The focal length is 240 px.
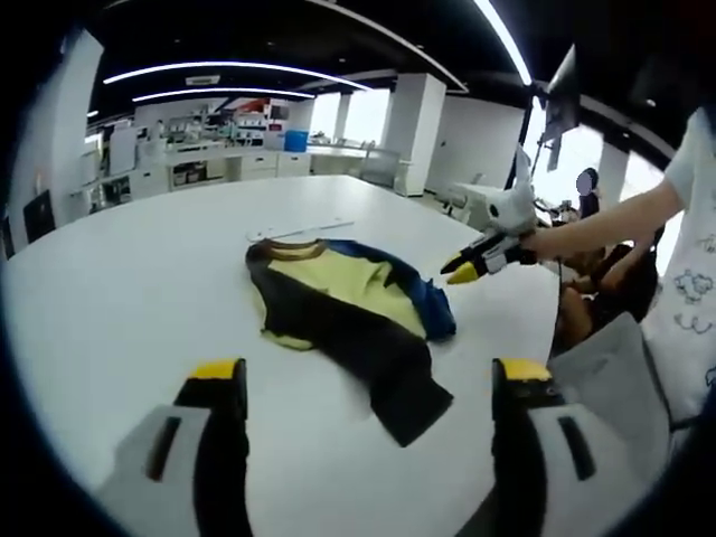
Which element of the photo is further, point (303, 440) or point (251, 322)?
point (251, 322)

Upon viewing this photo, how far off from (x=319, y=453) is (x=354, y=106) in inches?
266.91

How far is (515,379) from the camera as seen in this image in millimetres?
79

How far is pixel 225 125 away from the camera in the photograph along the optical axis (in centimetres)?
432.1

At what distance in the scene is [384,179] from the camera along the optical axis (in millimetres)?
2873

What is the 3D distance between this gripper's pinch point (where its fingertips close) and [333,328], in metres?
0.15

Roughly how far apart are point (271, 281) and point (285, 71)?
6.29 metres

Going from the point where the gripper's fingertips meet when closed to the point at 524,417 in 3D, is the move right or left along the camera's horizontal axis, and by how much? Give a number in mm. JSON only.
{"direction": "right", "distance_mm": 57}

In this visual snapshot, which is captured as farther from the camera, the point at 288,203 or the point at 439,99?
the point at 439,99

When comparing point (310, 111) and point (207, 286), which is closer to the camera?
point (207, 286)

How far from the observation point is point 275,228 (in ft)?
1.80

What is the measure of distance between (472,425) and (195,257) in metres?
0.54

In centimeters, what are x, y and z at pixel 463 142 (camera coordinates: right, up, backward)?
(211.9, 264.1, -439.9)

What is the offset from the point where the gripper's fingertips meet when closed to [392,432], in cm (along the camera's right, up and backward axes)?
(2.8, -12.1, -6.9)

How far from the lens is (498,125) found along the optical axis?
12.415ft

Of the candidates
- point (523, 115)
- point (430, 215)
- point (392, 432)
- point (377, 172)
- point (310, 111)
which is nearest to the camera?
point (392, 432)

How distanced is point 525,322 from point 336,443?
40.5cm

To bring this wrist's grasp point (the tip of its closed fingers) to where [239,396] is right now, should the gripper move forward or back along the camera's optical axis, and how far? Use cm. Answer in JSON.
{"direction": "back", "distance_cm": 5.0}

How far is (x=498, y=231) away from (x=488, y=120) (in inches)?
204.56

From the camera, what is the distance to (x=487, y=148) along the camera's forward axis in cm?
411.5

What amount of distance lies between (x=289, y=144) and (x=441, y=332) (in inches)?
109.23

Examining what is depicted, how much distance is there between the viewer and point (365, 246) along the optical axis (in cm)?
50.0

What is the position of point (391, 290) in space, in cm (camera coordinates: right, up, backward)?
(3.7, -4.2, -36.4)

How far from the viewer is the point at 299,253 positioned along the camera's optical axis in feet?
1.49

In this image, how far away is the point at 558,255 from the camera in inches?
11.55

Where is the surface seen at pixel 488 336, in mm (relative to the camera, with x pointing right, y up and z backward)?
(200, -121, -341)

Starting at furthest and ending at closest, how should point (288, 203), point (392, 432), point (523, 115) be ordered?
point (523, 115) > point (288, 203) > point (392, 432)
